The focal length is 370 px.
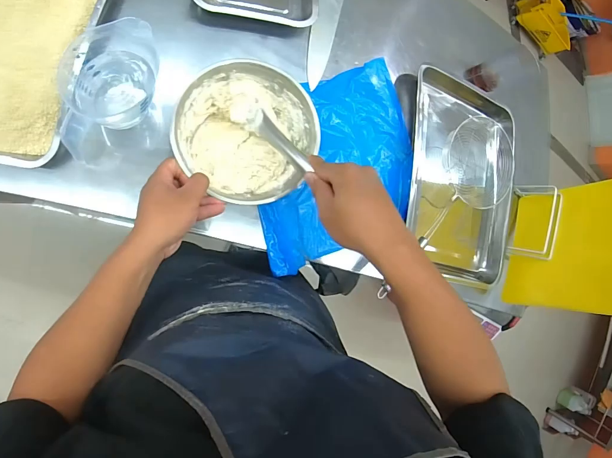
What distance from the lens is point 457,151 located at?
2.202 ft

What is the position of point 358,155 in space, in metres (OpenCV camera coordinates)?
(0.089, -0.120, 0.584)

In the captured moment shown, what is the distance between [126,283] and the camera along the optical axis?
13.23 inches

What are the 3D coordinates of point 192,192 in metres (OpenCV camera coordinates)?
(-0.128, -0.043, 0.402)

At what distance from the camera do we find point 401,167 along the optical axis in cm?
62.6

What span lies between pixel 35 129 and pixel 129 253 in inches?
10.20

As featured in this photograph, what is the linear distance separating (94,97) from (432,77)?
641mm

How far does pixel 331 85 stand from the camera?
22.40 inches

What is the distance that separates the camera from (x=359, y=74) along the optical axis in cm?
57.7

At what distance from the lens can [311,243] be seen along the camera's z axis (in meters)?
0.560

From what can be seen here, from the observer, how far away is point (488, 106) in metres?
0.702

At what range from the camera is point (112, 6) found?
1.586ft

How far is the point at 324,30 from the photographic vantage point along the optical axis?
56.5cm

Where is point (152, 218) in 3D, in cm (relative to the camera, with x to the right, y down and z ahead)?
(-16.3, -1.3, 36.4)

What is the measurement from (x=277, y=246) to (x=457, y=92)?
52.2cm
